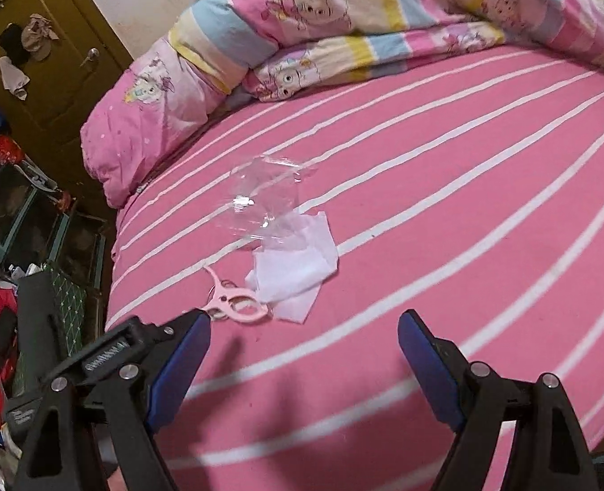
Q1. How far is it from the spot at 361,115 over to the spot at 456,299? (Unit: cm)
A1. 28.3

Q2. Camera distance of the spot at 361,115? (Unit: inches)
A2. 13.9

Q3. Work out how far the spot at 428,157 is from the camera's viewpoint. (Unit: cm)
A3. 27.2

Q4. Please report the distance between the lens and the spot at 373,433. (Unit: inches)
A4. 6.1

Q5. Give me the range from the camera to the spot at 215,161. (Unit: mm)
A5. 412

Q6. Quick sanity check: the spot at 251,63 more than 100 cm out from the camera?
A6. No

